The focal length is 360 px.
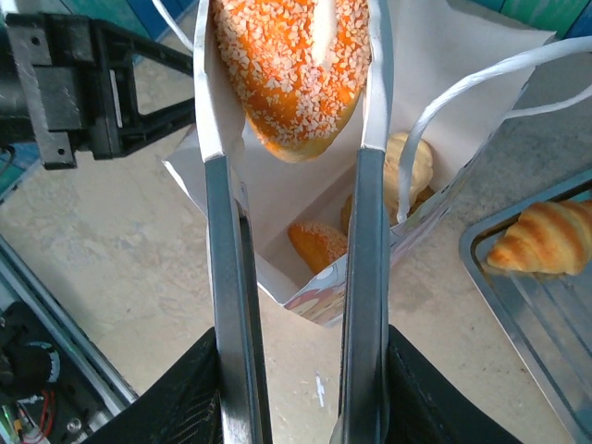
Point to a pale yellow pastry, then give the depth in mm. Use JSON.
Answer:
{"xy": [421, 166], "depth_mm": 335}

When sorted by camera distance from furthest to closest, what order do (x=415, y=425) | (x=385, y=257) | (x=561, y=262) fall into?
(x=561, y=262) > (x=385, y=257) > (x=415, y=425)

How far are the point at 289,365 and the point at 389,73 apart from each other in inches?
14.97

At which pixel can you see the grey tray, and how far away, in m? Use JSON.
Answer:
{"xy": [481, 269], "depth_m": 0.414}

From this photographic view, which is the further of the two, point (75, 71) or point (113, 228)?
point (113, 228)

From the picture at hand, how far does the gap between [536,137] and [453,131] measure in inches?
9.21

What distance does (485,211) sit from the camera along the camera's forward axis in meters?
0.43

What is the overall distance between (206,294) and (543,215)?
398 millimetres

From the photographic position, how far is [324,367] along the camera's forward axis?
411mm

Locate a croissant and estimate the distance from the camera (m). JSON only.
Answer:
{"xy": [541, 236], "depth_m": 0.372}

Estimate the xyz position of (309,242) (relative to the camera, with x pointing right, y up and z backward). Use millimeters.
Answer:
(15, -26, -417)

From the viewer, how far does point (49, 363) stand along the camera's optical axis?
44.4 cm

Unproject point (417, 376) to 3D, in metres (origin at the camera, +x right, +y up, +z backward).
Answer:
(0.022, -0.029, -0.066)

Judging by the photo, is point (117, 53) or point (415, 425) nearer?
point (415, 425)

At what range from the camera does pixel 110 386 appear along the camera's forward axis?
0.45m

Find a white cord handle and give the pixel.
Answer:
[453,92]

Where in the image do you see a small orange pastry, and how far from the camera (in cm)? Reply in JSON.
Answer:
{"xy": [317, 244], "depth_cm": 41.3}

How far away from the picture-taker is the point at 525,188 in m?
0.43

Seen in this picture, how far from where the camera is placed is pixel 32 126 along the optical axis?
7.00 inches

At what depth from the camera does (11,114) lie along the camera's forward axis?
17.3 cm

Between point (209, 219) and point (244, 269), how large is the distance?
16 mm

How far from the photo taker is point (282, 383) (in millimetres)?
413

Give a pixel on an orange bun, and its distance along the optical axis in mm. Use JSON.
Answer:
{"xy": [290, 64], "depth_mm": 119}
